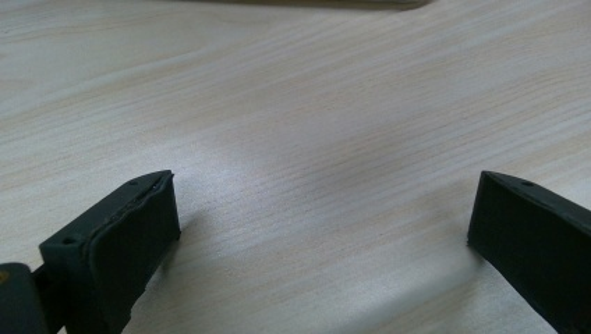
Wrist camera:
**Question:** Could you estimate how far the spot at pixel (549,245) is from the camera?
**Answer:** 0.061 m

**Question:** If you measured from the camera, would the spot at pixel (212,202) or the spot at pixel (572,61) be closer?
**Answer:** the spot at pixel (212,202)

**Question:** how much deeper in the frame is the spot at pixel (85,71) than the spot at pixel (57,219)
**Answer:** 0.028 m

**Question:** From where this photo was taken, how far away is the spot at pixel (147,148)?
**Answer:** 0.114 m

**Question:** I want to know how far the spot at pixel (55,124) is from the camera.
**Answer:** 0.119 m

